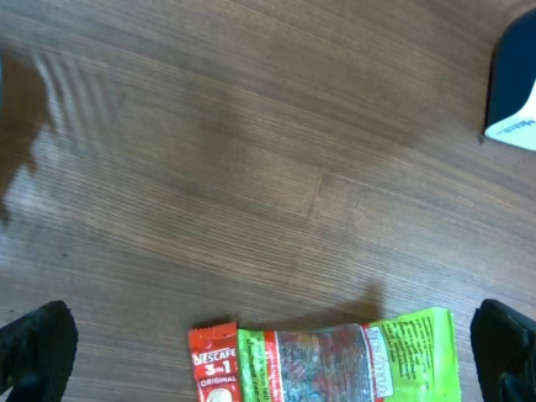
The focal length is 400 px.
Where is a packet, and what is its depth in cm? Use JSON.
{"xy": [386, 360], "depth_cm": 28.6}
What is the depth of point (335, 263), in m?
0.33
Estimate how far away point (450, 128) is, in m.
0.38
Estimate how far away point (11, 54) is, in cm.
27.1
